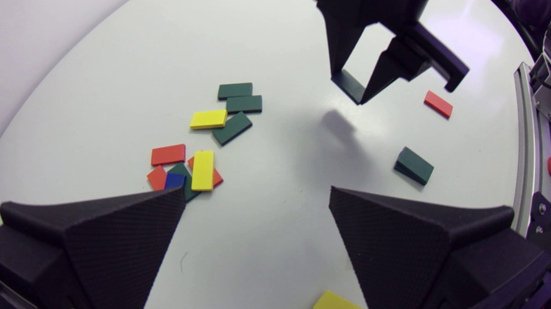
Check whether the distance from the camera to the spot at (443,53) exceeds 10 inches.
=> no
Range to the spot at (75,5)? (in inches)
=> 14 inches
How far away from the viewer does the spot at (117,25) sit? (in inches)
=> 16 inches
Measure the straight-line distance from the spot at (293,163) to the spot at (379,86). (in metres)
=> 0.11 metres
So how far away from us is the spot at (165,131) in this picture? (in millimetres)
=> 278 millimetres
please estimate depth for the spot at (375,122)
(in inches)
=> 10 inches
